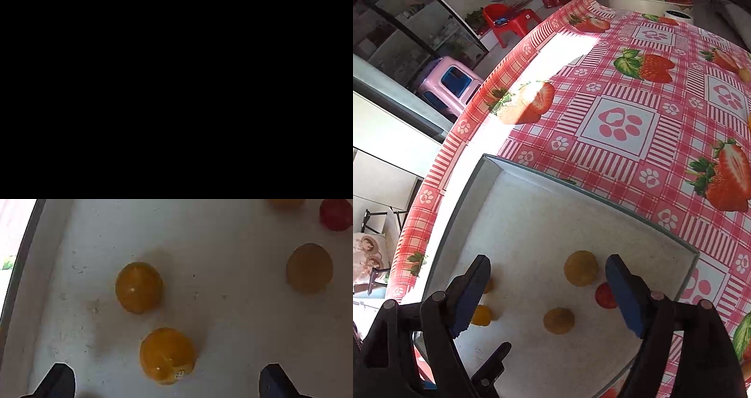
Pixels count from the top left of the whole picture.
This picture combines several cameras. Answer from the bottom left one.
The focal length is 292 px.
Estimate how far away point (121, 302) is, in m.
0.135
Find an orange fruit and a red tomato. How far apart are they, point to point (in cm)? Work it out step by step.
Orange fruit: at (167, 355), depth ≈ 11.7 cm
Red tomato: at (336, 212), depth ≈ 14.3 cm
Difference across the image ≈ 12.0 cm
Depth difference = 14.3 - 11.7 = 2.6 cm
Total distance = √(difference across the image² + depth difference²) = √(12.0² + 2.6²) = 12.3 cm
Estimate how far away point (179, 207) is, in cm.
16.5
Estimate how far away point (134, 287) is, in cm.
13.2
